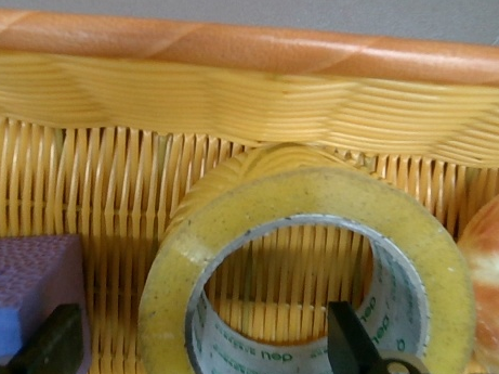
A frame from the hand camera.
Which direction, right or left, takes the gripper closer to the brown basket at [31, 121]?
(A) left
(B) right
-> (A) left
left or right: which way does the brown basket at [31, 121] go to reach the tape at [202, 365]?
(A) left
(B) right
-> (B) right
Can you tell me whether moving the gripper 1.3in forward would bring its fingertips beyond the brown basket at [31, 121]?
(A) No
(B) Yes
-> (B) Yes
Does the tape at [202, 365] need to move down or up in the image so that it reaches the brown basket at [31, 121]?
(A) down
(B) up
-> (B) up
